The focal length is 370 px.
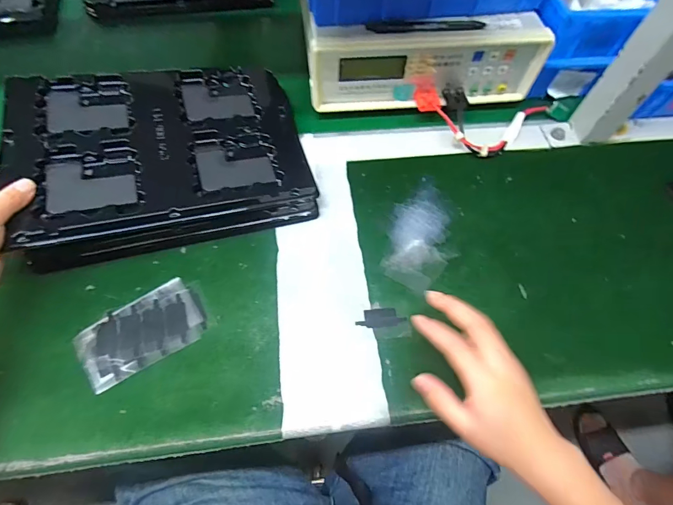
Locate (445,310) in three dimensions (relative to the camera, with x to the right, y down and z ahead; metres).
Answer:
(0.094, 0.050, 0.321)

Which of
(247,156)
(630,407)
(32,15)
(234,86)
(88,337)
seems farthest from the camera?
(630,407)

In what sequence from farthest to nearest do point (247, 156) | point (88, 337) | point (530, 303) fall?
point (247, 156) > point (530, 303) > point (88, 337)

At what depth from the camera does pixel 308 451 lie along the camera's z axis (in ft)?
2.908

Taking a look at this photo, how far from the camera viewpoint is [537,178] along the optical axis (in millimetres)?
475

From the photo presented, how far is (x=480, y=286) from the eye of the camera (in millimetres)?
391

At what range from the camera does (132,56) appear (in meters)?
0.545

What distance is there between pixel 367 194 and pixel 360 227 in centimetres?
4.8

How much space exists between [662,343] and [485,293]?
0.567 feet

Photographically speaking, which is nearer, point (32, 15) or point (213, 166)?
point (213, 166)

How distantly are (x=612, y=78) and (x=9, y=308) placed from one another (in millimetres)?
685

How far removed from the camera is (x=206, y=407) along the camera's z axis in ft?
1.073

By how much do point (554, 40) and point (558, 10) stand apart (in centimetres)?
3.2

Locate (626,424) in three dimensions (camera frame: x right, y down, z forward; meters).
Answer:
(0.773, 0.458, 0.994)

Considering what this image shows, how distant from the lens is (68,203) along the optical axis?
1.147 ft

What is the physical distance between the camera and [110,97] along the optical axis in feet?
1.388

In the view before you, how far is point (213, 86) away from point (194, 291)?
25.6 cm

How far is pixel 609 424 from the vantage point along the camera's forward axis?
0.970m

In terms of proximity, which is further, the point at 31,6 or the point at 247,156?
the point at 31,6

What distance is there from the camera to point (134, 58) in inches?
21.26

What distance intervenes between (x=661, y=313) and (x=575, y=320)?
0.291 feet

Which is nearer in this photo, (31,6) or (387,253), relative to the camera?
(387,253)

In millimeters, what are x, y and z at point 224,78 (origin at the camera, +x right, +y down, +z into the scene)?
(-141, -218, 467)
